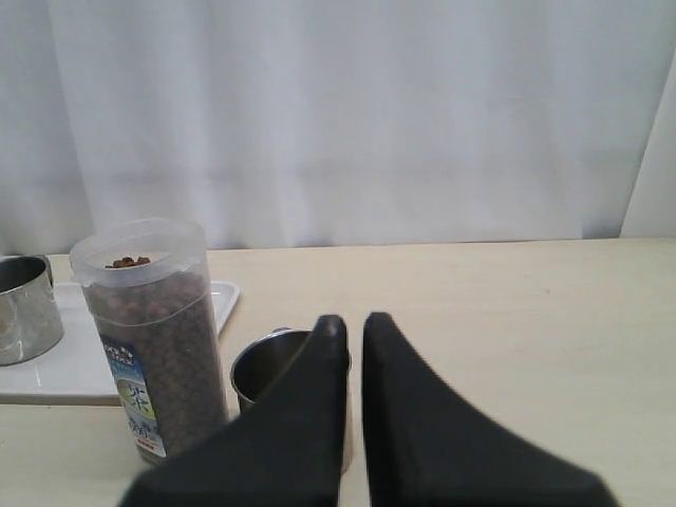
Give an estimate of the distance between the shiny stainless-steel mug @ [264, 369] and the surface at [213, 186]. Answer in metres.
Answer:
That's roughly 0.376 m.
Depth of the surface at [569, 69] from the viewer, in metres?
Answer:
I'd say 0.609 m.
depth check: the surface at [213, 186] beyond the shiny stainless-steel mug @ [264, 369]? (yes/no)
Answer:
Yes.
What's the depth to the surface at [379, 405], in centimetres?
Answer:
Around 8.4 cm.
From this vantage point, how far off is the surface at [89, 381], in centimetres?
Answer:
48.4 cm.
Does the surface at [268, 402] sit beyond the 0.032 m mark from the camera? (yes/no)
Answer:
Yes.
